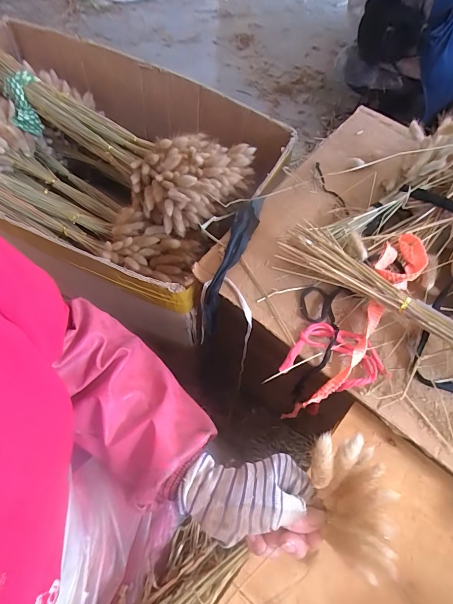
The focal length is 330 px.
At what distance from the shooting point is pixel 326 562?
1.074 feet

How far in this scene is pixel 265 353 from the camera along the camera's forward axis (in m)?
0.632

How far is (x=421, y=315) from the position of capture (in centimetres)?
36.9

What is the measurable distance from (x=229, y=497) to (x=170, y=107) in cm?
85.3

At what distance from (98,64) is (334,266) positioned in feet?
2.429

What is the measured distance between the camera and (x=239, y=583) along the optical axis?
1.065 ft

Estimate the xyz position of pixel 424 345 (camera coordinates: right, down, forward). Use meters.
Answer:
(0.234, 0.051, 0.397)

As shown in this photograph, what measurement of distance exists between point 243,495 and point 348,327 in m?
0.234

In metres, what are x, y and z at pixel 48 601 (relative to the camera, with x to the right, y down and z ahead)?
(-0.110, 0.186, 0.208)

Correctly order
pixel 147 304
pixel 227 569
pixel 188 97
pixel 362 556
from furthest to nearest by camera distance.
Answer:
pixel 188 97 → pixel 147 304 → pixel 227 569 → pixel 362 556

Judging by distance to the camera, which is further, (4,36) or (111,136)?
(4,36)

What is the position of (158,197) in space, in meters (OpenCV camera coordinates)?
(-0.106, -0.164, 0.523)

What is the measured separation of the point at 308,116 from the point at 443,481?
1.435m

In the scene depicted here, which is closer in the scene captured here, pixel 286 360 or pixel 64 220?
pixel 286 360

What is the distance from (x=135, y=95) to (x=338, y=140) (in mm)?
468

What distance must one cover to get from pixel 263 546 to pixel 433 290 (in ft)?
1.133

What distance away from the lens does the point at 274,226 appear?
48.3 centimetres

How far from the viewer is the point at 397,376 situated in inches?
15.48

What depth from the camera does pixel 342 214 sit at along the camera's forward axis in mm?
487

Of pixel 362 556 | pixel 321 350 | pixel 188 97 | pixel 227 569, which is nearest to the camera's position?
pixel 362 556

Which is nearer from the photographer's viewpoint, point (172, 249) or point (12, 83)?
point (172, 249)

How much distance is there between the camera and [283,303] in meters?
0.423

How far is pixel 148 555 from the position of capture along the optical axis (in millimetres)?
347
